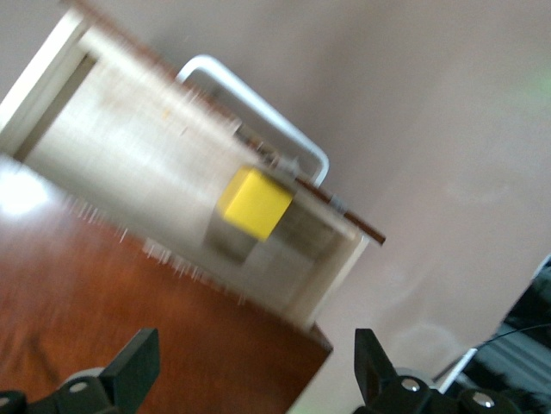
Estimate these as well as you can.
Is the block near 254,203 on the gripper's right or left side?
left
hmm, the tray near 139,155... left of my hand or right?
left
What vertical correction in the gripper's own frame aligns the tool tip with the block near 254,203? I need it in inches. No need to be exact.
2 inches up
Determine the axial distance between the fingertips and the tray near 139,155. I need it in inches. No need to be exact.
6 inches
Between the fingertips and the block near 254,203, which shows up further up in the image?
the block near 254,203
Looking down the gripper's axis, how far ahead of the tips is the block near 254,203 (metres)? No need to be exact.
0.15 metres
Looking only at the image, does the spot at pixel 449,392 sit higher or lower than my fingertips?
lower
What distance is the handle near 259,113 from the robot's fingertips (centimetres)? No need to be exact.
24 centimetres
